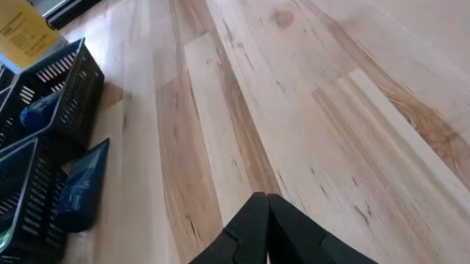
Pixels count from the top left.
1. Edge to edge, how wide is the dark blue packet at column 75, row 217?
Approximately 0.030 meters.
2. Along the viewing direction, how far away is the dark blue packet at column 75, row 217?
Approximately 0.248 meters.
